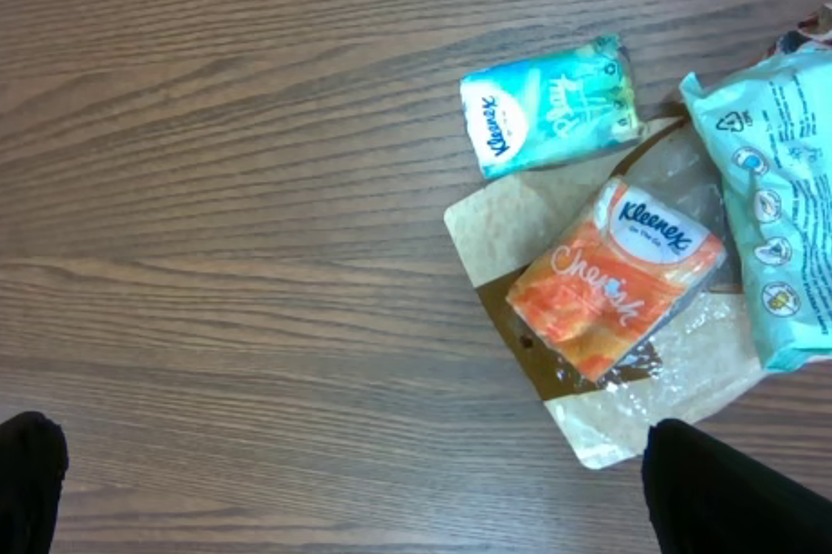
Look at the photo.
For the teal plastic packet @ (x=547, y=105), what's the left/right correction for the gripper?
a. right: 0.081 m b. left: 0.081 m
a. right: 0.081 m
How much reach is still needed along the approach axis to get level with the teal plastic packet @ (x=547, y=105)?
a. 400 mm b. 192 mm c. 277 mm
b. 192 mm
